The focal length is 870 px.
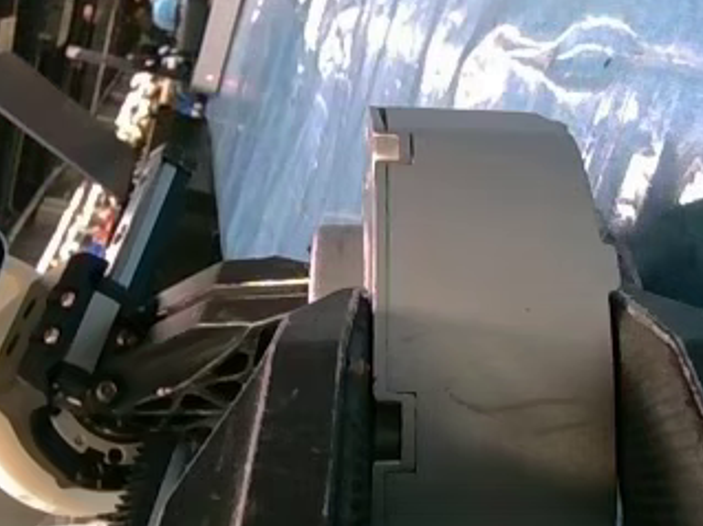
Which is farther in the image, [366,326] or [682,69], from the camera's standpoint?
[682,69]

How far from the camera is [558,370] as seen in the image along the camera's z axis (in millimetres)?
85

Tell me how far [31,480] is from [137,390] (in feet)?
0.13

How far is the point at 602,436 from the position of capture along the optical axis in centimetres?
8.3

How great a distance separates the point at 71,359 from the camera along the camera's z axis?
19.2 centimetres

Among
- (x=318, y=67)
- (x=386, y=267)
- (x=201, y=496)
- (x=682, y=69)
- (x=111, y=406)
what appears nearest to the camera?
(x=201, y=496)

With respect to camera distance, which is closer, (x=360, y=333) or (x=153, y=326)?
(x=360, y=333)

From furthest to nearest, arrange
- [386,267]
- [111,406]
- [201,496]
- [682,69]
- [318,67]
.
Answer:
[318,67], [111,406], [682,69], [386,267], [201,496]

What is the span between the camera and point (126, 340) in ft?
0.65

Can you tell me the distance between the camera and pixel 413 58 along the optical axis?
0.29m

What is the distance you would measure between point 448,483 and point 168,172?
15.6 centimetres

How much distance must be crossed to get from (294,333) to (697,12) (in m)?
0.10

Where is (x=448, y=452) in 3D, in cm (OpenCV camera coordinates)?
(0.9, 1.8, 8.4)

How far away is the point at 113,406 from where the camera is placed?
0.623ft

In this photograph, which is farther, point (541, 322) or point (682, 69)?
point (682, 69)

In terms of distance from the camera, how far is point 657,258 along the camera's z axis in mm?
138

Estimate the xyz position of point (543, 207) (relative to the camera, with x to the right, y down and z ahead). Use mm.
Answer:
(22, -6, 97)

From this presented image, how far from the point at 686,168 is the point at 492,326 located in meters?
0.07

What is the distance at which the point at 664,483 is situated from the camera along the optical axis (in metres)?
0.07

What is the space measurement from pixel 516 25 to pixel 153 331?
114 mm

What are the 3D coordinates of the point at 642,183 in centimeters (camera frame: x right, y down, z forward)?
(5.0, -1.4, 14.7)

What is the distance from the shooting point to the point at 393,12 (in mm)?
328

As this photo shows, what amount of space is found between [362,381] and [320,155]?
1.068 feet
